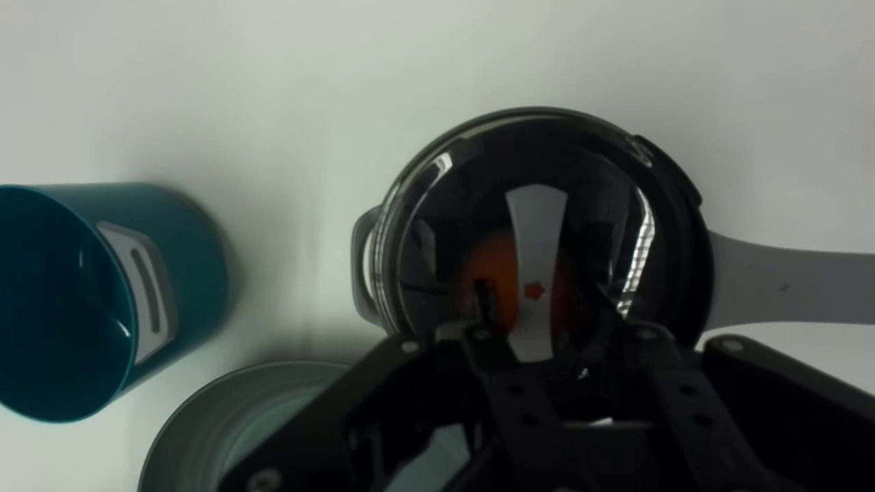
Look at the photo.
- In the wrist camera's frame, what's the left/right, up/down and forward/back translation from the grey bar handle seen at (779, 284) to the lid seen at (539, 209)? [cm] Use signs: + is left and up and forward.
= +8.3, +2.4, -1.1
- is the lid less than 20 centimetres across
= Yes
